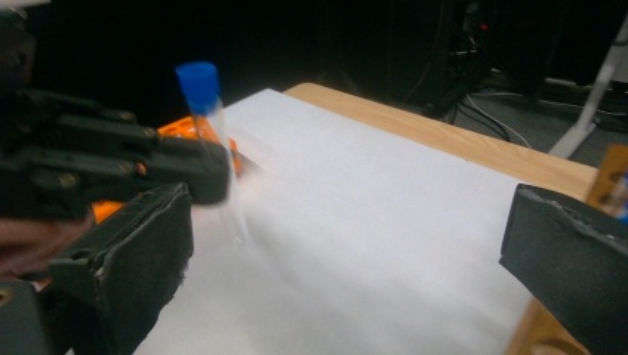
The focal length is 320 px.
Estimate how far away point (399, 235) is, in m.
0.307
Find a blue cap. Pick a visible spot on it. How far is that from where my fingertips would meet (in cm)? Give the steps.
Where the fingertips would meet: at (339, 195), depth ≈ 11.2 cm
Blue cap: at (197, 73), depth ≈ 14.2 cm
Ahead = object depth - fingertip depth = 14.2 - 11.2 = 3.0 cm
Right of the fingertips ≈ -6.0 cm
Down from the fingertips ≈ -5.3 cm
Distance = sqrt(ahead^2 + right^2 + down^2) = sqrt(3.0^2 + (-6.0)^2 + (-5.3)^2) = 8.5 cm
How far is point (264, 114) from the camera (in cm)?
54.6
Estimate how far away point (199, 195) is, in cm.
15.9
